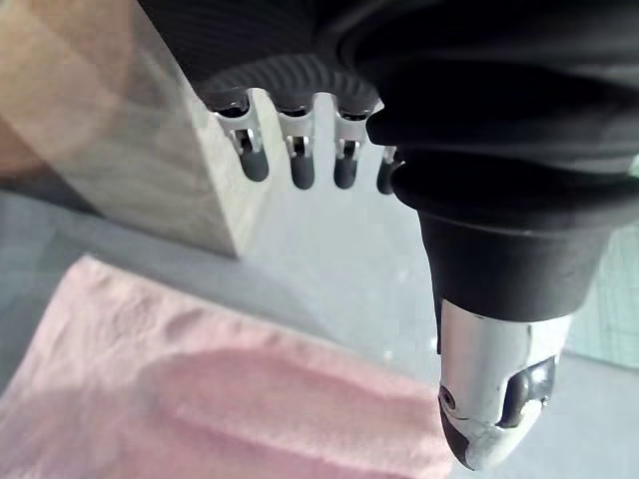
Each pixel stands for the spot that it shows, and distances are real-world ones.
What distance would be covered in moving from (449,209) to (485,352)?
0.038m

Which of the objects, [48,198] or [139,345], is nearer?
[139,345]

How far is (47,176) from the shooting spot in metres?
0.278

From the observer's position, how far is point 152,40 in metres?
0.137

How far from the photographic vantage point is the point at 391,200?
16.79 inches

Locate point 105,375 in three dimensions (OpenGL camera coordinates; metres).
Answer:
(-0.181, -0.102, -0.243)

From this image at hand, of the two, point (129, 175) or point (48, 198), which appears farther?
point (48, 198)

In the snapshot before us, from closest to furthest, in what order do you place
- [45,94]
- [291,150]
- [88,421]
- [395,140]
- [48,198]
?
[395,140] → [291,150] → [45,94] → [88,421] → [48,198]

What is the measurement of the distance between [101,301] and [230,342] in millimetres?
111

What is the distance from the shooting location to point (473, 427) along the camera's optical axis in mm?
87

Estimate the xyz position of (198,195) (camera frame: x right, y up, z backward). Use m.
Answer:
(-0.112, 0.047, -0.256)

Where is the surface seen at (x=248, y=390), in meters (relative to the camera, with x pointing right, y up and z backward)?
(-0.069, -0.121, -0.257)

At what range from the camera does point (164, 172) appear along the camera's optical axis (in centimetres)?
23.5

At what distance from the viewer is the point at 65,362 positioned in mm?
238

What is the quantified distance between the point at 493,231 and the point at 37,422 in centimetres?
32.0

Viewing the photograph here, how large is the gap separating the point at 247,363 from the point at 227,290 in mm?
99

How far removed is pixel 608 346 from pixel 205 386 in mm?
488

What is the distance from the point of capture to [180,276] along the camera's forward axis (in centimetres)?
33.3

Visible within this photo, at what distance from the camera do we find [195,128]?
0.606 ft

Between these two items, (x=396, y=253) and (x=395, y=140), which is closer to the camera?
(x=395, y=140)

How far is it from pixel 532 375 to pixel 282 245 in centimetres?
31.8

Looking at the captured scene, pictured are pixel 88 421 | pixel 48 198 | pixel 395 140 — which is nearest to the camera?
pixel 395 140

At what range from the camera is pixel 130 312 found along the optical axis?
257 millimetres
